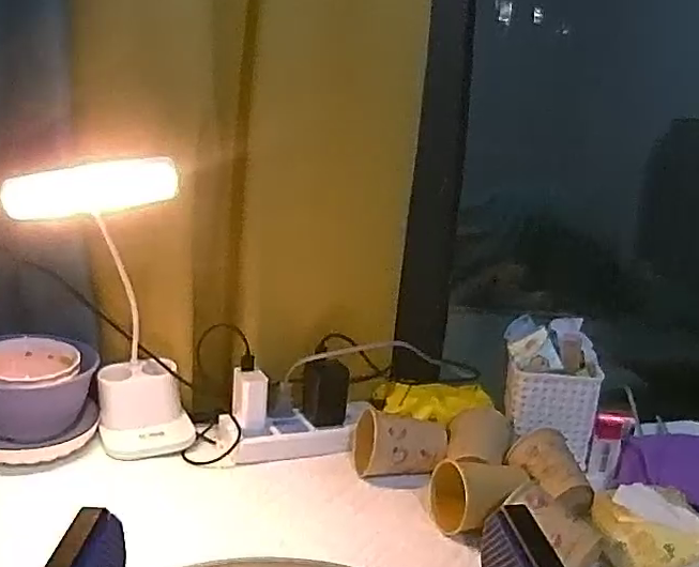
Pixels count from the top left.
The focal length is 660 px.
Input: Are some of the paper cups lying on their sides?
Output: Yes, several are.
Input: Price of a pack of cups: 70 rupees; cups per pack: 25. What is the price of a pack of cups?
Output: A pack of cups costs 70 rupees.
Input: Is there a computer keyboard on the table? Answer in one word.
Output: No
Input: What distance is the surface at column 689, row 35 from the camera at? In m, please. Use a full sentence.
Output: From the viewpoint of this photo, the surface at column 689, row 35 is 0.892 metres away.
Input: What depth does the camera see the surface at column 456, row 257 at? In m, please. Use a full sentence.
Output: The depth at the surface at column 456, row 257 is 0.834 metres.
Input: Find the distance between the white basket at column 553, row 380 and the lit desk lamp at column 146, row 411. In m, please. Use a full sentence.
Output: distance from the white basket at column 553, row 380 to the lit desk lamp at column 146, row 411 is roughly 0.435 metres
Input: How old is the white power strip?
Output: Can't tell from the photo.
Input: Depth estimate for the lit desk lamp at column 146, row 411, please. In m, please. Use a full sentence.
Output: The depth at the lit desk lamp at column 146, row 411 is 0.675 metres.
